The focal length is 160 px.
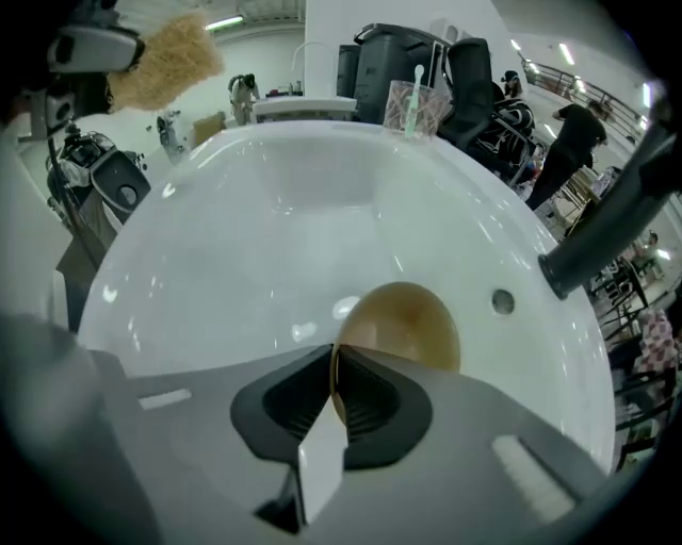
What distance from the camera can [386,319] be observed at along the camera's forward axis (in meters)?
0.133

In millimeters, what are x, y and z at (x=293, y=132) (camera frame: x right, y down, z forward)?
(-67, -213, 206)

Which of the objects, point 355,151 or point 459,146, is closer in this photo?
point 355,151

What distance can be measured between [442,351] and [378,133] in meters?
0.313

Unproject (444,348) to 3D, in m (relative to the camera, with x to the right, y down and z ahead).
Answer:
(0.100, 0.075, 0.122)

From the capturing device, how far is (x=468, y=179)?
14.9 centimetres

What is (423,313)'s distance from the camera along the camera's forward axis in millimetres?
131

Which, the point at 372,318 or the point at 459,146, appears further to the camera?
the point at 459,146

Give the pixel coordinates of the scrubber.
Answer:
(169,59)

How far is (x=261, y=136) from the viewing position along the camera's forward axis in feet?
0.638

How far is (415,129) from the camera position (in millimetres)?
187

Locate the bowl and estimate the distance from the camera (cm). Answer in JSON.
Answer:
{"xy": [410, 324], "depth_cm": 13.5}

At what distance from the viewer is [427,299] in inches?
4.98

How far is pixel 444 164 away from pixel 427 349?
222 mm

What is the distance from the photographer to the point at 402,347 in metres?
0.132

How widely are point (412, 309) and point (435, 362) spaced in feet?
0.188

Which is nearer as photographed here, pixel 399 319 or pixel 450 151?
pixel 399 319

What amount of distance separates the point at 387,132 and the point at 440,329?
0.963ft

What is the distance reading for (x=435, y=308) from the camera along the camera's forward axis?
127mm
